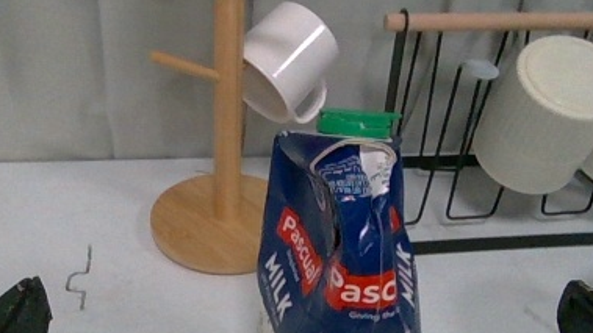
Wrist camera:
The side of the gripper that the small glossy white mug at x=564, y=93 is on is the right.
Relative to the camera, the small glossy white mug at x=564, y=93 sits at a depth of 40.7 centimetres.
